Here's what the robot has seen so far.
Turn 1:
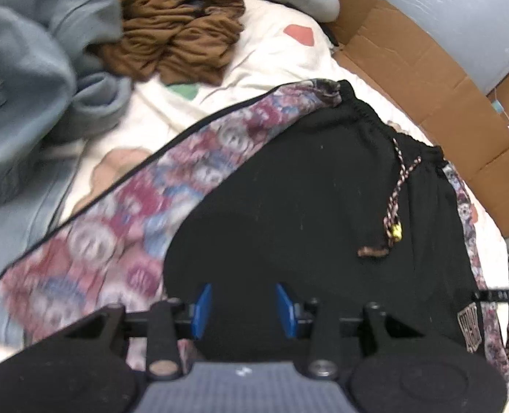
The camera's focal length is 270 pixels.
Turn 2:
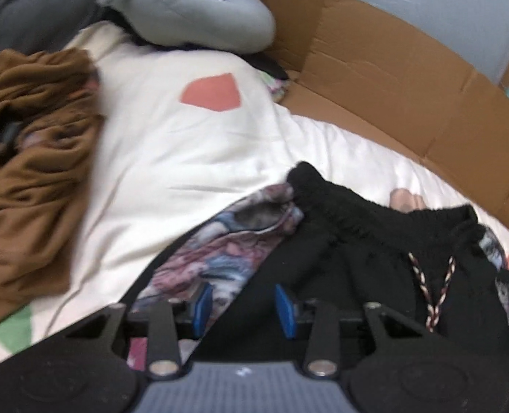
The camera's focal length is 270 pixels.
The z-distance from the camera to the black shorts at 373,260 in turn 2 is 20.9 cm.
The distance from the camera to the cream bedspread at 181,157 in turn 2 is 24.3 cm.
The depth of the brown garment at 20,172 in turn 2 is 13.6 cm.
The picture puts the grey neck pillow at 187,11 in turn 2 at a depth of 26.0 cm.
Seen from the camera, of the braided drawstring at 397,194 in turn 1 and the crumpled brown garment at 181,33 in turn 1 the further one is the braided drawstring.
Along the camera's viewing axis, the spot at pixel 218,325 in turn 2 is 15.8 cm out.
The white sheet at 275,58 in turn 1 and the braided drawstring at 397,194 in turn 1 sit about 28.6 cm from each other.
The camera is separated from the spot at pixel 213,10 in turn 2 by 27.5 cm.
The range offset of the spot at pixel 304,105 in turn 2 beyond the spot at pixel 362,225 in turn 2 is 23.0 cm.
